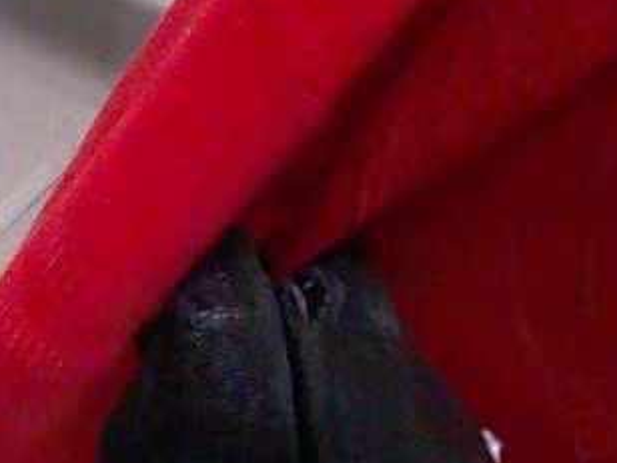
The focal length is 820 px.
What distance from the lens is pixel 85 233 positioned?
69mm

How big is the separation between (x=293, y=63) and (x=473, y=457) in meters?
0.033

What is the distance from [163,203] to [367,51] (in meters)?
0.021

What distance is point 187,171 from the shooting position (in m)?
0.067

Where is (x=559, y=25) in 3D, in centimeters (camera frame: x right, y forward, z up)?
(2.1, 7.0, 1.7)

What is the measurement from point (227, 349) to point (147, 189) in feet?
0.049

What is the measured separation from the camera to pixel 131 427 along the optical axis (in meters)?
0.062

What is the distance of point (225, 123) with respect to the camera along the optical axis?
66mm

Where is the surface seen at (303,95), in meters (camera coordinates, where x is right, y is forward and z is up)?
(-0.001, 0.067, 0.011)

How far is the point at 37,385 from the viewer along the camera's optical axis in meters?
0.074

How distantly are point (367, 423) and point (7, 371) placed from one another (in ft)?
0.113

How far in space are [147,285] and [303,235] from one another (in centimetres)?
1.7

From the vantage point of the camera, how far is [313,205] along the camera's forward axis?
8.0 cm

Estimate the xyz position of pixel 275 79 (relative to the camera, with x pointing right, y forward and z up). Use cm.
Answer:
(-0.3, 6.5, 1.2)

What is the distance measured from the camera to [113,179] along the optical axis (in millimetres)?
67

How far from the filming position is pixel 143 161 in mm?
67

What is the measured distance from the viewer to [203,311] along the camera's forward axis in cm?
6.7
